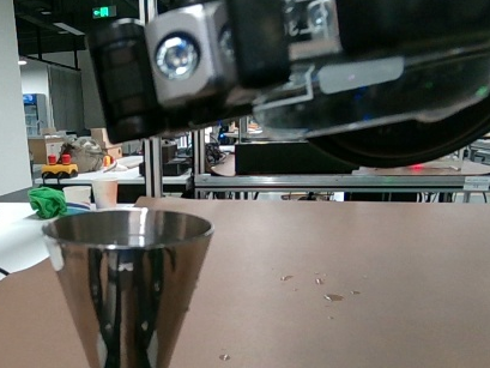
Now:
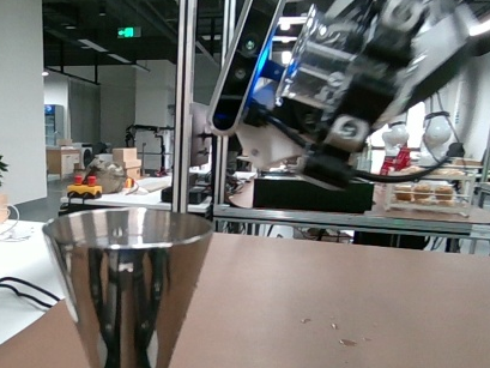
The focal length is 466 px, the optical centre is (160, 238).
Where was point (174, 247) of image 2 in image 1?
moved
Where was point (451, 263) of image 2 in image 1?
[444, 212]
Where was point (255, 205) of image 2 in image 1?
[238, 172]
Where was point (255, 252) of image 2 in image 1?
[235, 215]
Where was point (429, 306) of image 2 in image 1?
[424, 254]
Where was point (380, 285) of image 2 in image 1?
[370, 238]
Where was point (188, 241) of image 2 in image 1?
moved
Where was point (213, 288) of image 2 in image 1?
hidden
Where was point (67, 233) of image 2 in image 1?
moved
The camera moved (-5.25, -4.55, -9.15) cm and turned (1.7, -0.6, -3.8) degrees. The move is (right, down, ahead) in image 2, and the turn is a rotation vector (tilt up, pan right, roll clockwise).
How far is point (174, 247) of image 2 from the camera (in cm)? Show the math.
Same point in image 1: it moved, so can't triangulate
Depth ≈ 11.3 cm
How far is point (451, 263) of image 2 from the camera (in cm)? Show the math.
Same point in image 1: (444, 212)
Lens distortion: small
Corrected for the turn = (444, 212) rotated by (-1.7, 0.6, 3.8) degrees = (451, 245)
Shift in y = 245 − 263 = -18 px
Pixels from centre = 245 − 238 = 7 px
Depth = (focal length × move down − pixels from centre × move ahead) ÷ shift = (466 × (-4.55) − 7 × (-9.15)) ÷ (-18) = (-2120.3 − (-64.05)) ÷ (-18) = -2056.25 ÷ (-18) = 114.2 cm
